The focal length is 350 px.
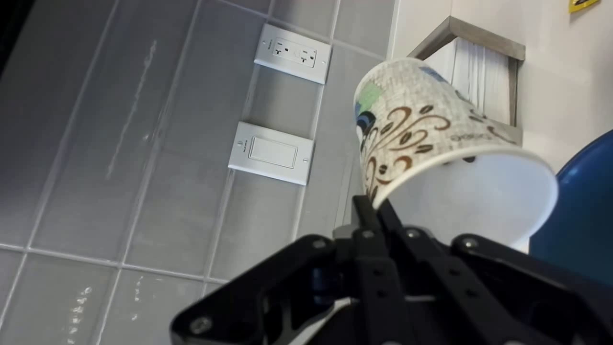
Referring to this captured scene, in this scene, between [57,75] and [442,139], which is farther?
[57,75]

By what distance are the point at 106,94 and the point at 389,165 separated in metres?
0.475

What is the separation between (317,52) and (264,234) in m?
0.313

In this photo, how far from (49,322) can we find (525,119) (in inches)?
24.25

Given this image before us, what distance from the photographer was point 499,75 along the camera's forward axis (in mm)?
443

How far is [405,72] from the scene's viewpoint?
199mm

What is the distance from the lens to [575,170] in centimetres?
27.0

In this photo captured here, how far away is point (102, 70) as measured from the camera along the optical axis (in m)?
0.497

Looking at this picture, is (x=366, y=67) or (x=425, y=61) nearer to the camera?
(x=425, y=61)

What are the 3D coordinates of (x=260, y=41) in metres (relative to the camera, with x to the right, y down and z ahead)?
(-0.079, -0.216, 0.567)

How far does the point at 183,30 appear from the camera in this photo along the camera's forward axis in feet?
1.785

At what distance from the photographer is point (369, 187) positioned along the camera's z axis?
0.162m

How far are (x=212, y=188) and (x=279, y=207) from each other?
0.098 m

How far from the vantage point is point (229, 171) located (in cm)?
50.3

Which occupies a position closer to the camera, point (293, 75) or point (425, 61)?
point (425, 61)

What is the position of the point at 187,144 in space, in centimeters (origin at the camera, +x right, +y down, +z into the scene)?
(-17.4, -4.4, 49.9)

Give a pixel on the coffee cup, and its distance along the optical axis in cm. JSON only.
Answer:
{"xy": [407, 120], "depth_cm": 16.4}

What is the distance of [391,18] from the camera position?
0.659m
